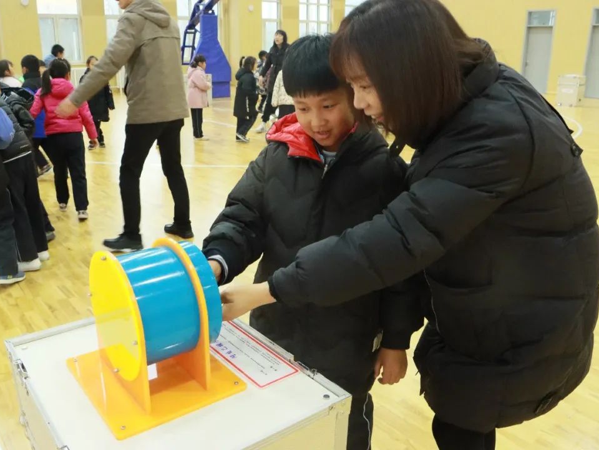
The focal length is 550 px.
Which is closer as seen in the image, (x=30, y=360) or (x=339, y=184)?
(x=30, y=360)

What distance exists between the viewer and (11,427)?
197cm

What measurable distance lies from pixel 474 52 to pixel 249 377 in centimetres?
69

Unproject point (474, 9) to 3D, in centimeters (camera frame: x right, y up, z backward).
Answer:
(523, 644, -1661)

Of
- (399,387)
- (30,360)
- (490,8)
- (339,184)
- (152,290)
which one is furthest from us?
(490,8)

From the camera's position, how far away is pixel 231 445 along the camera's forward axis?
82 cm

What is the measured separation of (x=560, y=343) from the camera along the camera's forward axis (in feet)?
3.46

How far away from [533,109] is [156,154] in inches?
256

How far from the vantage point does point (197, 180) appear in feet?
18.2

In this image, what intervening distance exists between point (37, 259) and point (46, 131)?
1.27 meters

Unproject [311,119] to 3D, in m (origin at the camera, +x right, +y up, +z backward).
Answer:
(0.02, 0.23, -1.19)

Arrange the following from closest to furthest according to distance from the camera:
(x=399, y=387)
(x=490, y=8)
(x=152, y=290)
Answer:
(x=152, y=290) < (x=399, y=387) < (x=490, y=8)

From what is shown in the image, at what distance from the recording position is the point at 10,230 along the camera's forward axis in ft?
10.2

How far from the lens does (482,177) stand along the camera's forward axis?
90cm

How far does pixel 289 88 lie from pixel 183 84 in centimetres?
249

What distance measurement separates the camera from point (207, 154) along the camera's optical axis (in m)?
6.97

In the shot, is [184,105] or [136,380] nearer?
[136,380]

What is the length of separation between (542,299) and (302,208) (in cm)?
52

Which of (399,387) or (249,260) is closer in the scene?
(249,260)

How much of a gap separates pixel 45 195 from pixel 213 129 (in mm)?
4469

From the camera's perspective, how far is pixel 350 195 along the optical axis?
47.6 inches

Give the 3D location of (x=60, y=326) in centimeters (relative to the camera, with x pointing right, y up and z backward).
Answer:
(-49, -21, -113)

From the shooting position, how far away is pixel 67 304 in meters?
2.89
